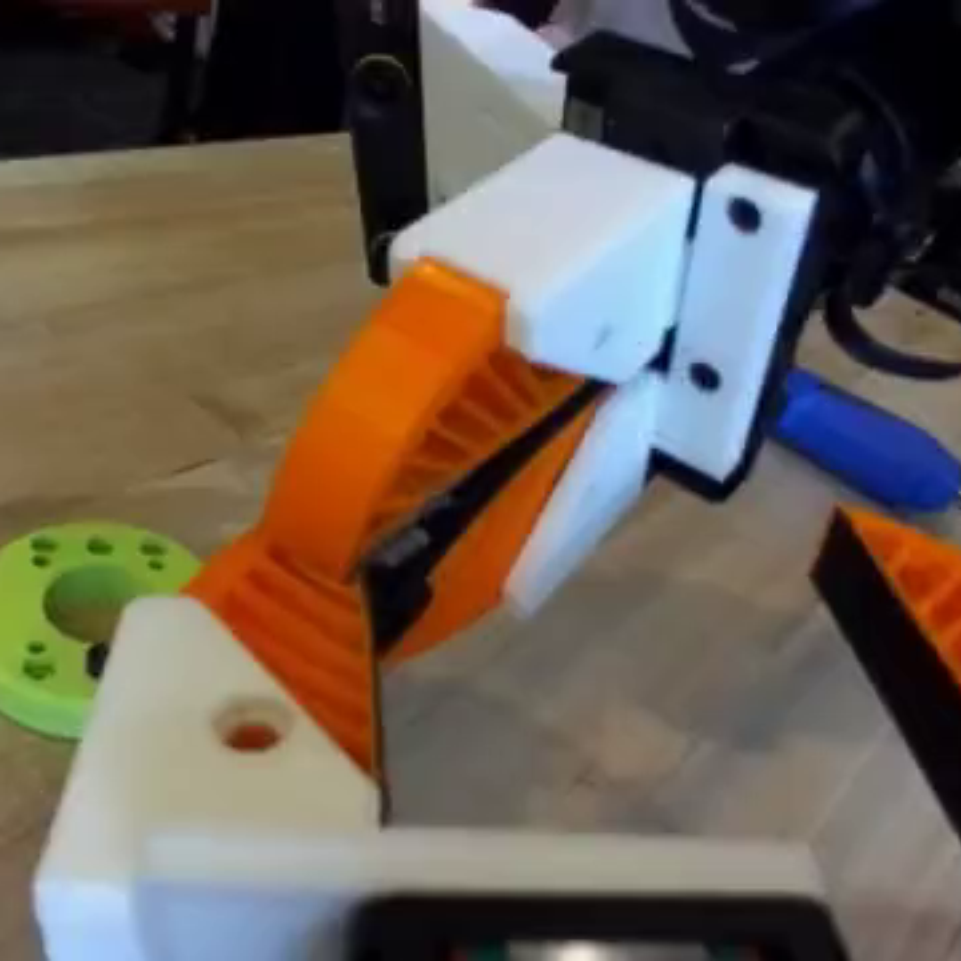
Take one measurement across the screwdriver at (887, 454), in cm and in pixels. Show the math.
Physical span ≈ 4.8 cm
Edge pixels: (867, 495), (904, 421)
Span in pixels = √((904 - 867)² + (495 - 421)²) = 83 px
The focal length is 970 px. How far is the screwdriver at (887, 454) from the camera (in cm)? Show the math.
Distance from the camera = focal length · physical span / span in pixels = 970 · 4.8 / 83 = 56.1 cm
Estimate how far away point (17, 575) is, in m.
0.35
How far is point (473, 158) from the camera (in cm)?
29.0
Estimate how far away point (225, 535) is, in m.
0.42
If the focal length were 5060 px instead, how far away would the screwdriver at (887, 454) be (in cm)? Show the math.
Distance from the camera = focal length · physical span / span in pixels = 5060 · 4.8 / 83 = 292.6 cm
